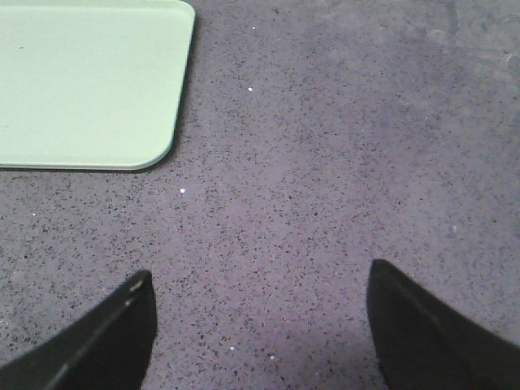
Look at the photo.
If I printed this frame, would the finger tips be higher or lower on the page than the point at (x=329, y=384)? Higher.
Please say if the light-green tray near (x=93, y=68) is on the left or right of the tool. Left.
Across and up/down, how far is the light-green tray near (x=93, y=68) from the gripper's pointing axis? 18.6 cm to the left, 3.6 cm up.
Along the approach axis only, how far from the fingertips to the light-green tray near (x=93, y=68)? 36.0 cm.
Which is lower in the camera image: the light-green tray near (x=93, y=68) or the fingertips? The fingertips.
